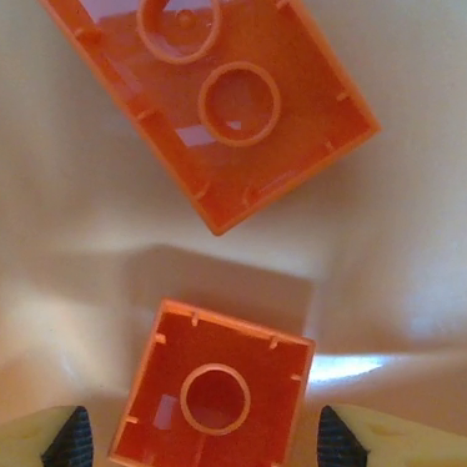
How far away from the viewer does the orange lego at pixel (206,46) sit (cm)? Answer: 7.5
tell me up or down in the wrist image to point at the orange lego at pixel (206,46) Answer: up
